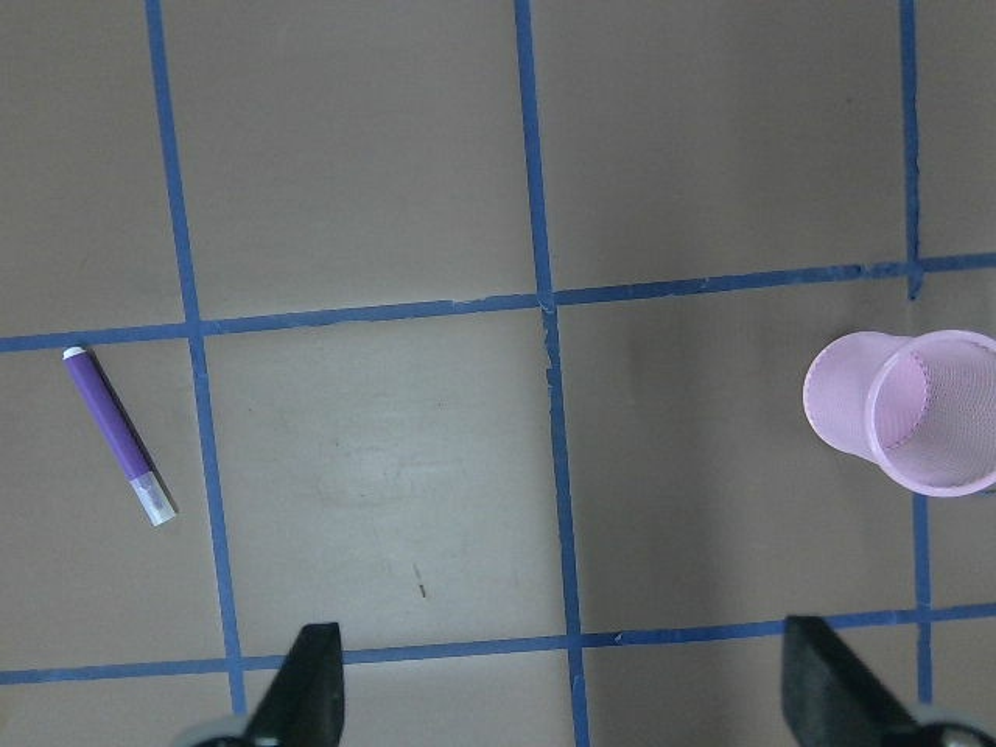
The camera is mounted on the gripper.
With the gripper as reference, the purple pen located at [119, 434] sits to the left.
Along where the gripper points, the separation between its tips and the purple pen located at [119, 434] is 0.33 meters.
